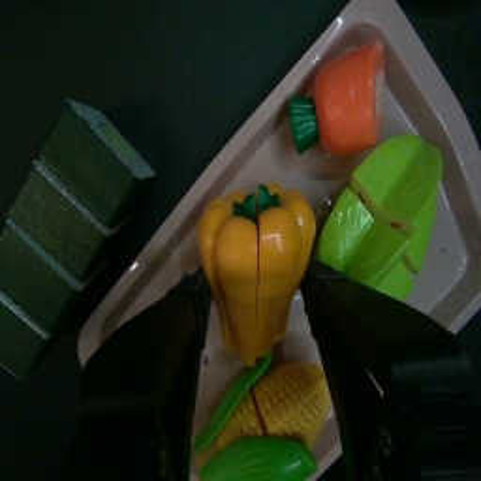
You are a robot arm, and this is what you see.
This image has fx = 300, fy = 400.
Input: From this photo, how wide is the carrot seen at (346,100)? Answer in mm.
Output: Probably around 27 millimeters.
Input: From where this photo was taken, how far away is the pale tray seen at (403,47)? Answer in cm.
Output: Its depth is about 13.8 centimeters.
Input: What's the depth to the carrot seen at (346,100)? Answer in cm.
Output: 11.9 centimeters or so.
